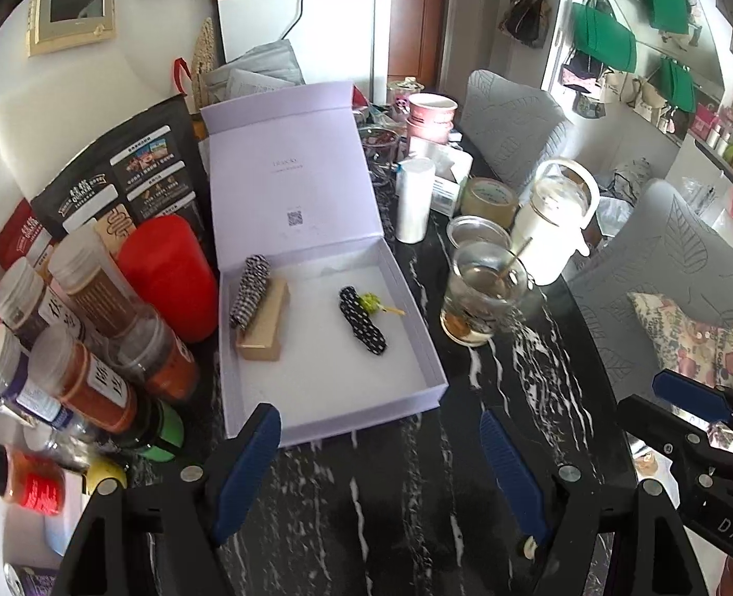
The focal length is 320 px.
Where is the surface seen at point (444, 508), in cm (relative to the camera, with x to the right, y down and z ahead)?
(7.8, 21.4, 26.7)

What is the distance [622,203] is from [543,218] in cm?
165.0

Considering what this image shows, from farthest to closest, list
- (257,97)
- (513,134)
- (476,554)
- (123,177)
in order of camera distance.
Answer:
(513,134), (257,97), (123,177), (476,554)

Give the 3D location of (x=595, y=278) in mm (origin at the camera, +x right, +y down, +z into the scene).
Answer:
(470, -49, 535)

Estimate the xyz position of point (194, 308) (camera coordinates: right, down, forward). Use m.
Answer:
(-0.208, 0.010, 0.346)

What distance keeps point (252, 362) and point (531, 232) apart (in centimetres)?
40.1

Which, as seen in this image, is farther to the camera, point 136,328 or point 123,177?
point 123,177

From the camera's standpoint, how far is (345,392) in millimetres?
347

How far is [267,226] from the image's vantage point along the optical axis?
0.399 metres

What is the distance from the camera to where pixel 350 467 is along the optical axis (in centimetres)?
29.7

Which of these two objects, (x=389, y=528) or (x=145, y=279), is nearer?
(x=389, y=528)

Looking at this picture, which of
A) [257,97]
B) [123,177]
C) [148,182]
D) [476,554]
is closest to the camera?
[476,554]

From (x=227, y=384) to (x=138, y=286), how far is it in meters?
0.147

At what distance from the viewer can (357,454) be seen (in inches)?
12.05

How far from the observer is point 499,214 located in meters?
0.505

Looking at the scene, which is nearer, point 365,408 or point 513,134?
point 365,408

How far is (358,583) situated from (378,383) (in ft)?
0.743

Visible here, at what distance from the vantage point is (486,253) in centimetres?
34.9

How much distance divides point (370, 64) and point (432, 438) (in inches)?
40.68

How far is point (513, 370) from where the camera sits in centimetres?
36.4

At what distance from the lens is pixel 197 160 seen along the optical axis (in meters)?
0.356

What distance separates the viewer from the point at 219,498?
62 millimetres

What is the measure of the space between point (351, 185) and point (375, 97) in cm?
71.6
